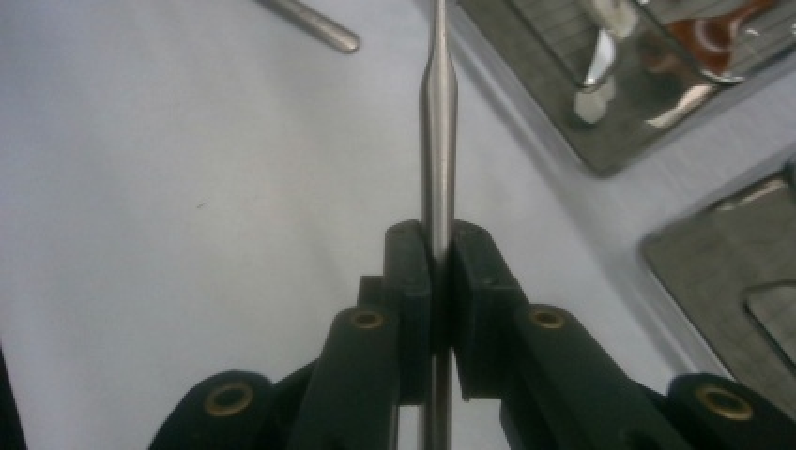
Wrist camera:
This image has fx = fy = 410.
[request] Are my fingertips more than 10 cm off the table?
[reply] Nope.
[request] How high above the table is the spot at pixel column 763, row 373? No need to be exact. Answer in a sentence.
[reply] Relative to the table, the height of the spot at pixel column 763, row 373 is 2 cm.
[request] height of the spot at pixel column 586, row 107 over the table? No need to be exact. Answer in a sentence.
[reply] The spot at pixel column 586, row 107 is 3 cm above the table.
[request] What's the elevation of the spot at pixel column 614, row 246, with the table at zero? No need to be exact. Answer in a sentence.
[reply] The spot at pixel column 614, row 246 is 0 cm above the table.
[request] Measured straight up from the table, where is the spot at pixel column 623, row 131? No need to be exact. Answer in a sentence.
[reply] Measured up from the table, the spot at pixel column 623, row 131 is at 3 cm.
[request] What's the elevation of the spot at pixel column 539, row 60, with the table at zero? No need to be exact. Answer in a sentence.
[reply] Measured up from the table, the spot at pixel column 539, row 60 is at 2 cm.
